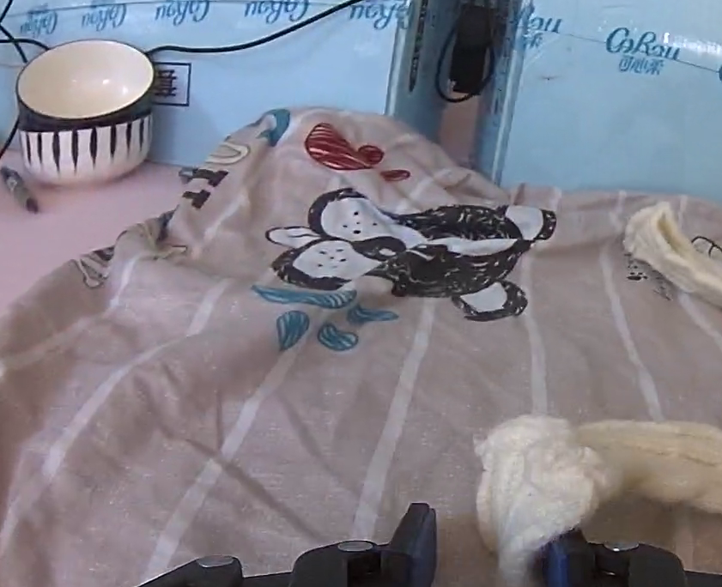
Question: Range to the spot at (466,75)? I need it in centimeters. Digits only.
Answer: 53.0

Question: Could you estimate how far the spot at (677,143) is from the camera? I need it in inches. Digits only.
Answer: 16.0

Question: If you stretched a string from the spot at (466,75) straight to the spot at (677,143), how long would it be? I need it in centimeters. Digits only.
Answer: 19.8

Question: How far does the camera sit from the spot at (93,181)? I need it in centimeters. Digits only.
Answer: 44.1

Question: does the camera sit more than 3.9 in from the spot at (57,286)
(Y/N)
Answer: Y

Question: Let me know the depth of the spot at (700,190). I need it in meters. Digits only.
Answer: 0.417

